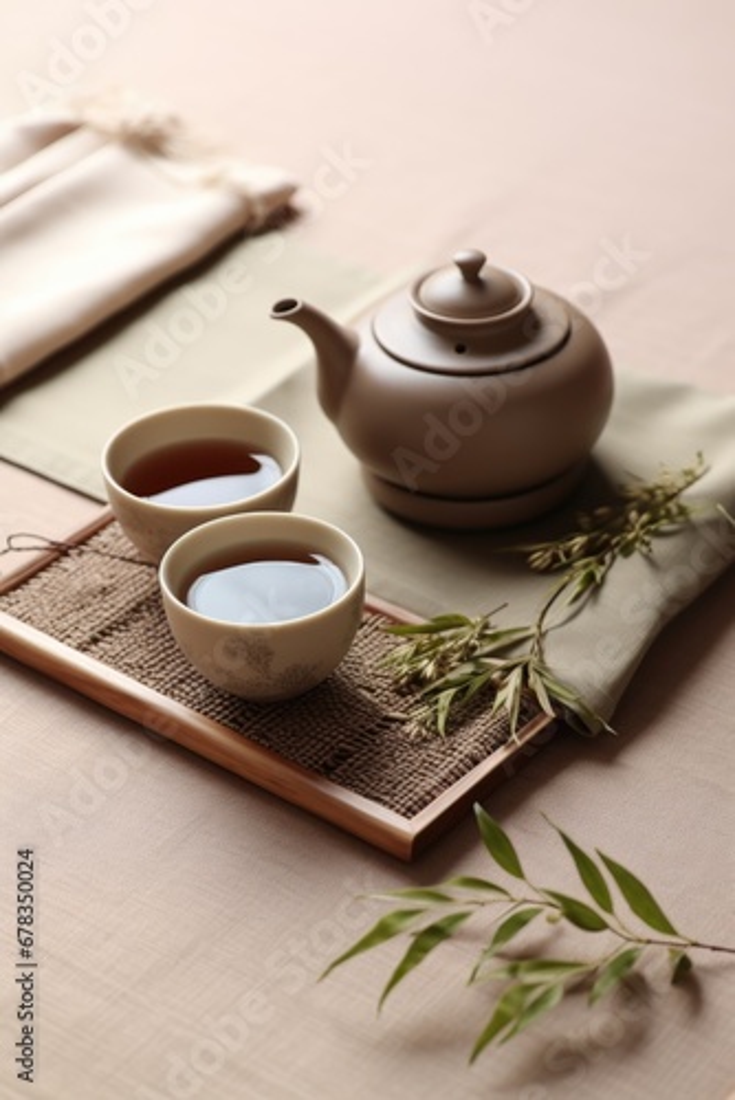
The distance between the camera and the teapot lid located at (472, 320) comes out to 44.0 inches.
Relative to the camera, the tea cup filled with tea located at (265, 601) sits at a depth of 41.0 inches.
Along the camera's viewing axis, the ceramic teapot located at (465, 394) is 43.9 inches out.
